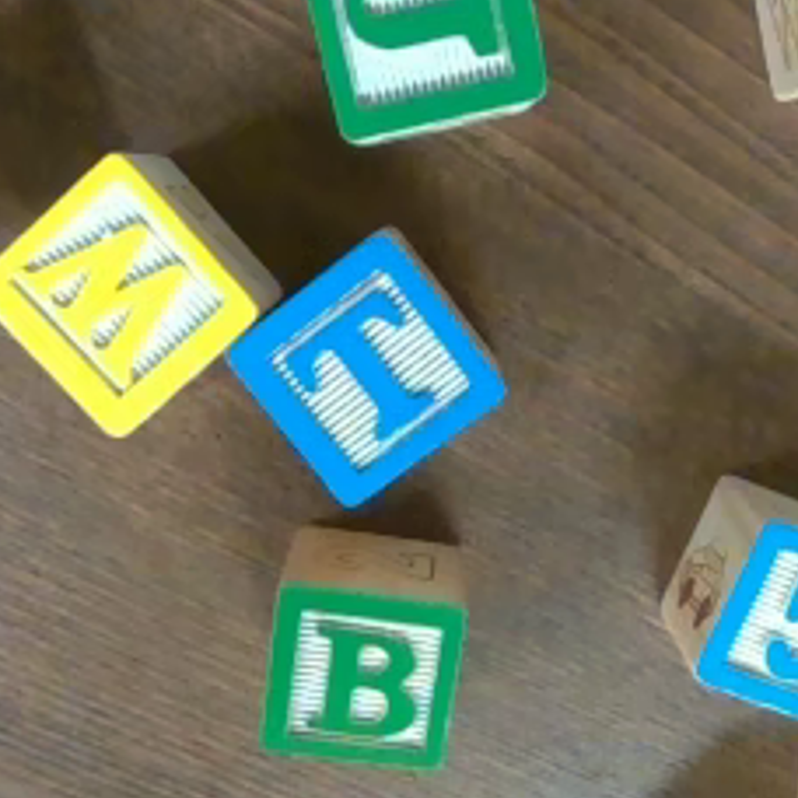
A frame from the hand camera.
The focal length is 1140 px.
Suppose the picture is mirrored top-to-bottom. Is the yellow block at pixel (124, 288) then to the right or left of the blue-topped block at pixel (365, 369)? Answer: Left
Suppose the blue-topped block at pixel (365, 369) is to be moved into the yellow block at pixel (124, 288)'s column of the photo. Is the needed shift toward the right? Answer: No
